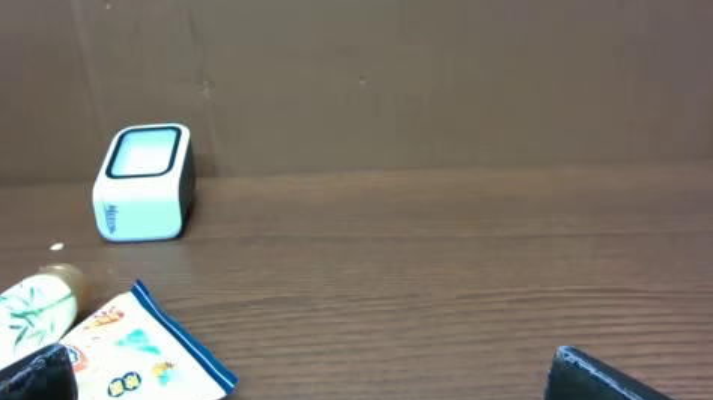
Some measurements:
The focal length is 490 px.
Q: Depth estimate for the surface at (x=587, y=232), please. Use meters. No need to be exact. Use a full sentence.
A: In camera coordinates, the surface at (x=587, y=232) has a depth of 0.49 m.
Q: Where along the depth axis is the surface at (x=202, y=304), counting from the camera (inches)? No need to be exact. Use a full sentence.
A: The distance between the lens and the surface at (x=202, y=304) is 16 in.
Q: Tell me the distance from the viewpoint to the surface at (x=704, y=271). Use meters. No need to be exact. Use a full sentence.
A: Looking through the camera, the surface at (x=704, y=271) is about 0.43 m away.
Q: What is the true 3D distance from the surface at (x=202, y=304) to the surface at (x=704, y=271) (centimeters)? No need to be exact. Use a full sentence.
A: The surface at (x=202, y=304) and the surface at (x=704, y=271) sit about 42 cm from each other.
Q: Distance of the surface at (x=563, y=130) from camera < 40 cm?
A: no
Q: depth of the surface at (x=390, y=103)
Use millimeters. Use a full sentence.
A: The depth of the surface at (x=390, y=103) is 610 mm.
